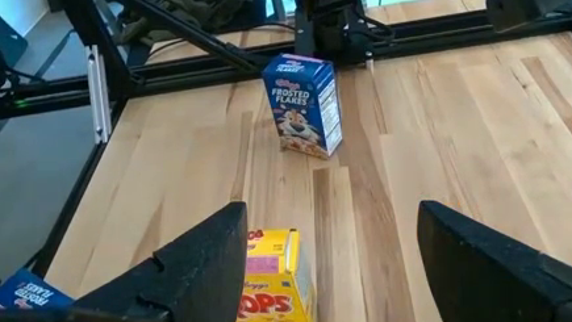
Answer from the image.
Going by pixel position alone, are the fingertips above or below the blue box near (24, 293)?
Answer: The fingertips appear above the blue box near (24, 293) in the photo.
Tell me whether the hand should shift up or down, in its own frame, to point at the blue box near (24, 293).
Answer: It's down.
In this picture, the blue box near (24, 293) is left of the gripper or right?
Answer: Left, as far as I can tell.
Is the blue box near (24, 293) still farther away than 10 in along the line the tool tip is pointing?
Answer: nope
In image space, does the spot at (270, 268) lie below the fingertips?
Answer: Yep.
